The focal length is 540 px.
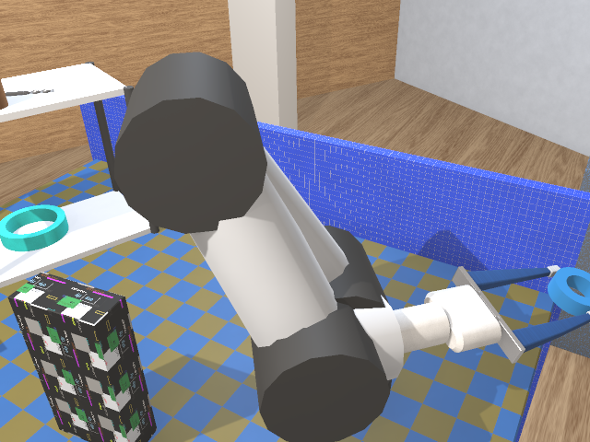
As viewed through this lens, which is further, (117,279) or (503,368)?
(117,279)

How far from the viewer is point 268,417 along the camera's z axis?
441 millimetres

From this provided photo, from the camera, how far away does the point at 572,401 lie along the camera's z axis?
1.489m

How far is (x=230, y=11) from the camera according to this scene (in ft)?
8.536

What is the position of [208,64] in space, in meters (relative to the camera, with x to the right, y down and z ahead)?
(-0.070, -0.126, 0.436)

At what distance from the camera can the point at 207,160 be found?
1.263 feet

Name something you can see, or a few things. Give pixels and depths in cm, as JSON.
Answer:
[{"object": "box", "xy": [85, 358], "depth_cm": 46.4}]

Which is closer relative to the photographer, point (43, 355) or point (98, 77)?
point (43, 355)

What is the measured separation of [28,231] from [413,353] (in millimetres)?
628

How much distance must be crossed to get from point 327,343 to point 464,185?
38.0 centimetres

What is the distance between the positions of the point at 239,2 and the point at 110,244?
2.023 metres

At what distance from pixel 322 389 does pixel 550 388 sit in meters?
1.345

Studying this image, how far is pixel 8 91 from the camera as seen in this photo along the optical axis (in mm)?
743

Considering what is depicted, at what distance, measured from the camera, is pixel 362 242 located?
2.751ft

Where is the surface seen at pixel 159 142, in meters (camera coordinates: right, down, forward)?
(-0.094, -0.054, 0.372)

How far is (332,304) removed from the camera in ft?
1.512

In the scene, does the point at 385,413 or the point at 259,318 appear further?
the point at 385,413

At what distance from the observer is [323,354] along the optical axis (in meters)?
0.415
